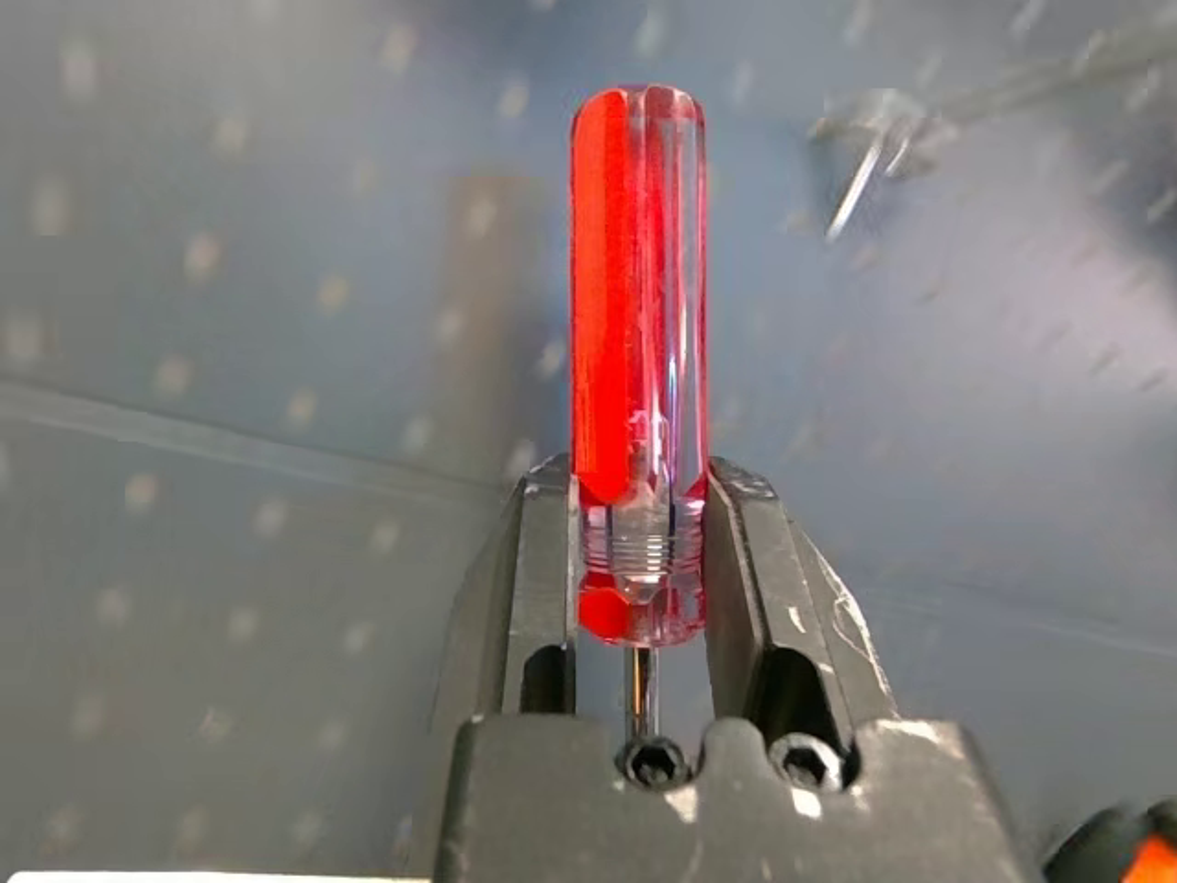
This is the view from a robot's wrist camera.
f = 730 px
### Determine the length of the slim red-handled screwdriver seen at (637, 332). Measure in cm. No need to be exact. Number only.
9

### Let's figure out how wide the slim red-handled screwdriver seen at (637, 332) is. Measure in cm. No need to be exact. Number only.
2

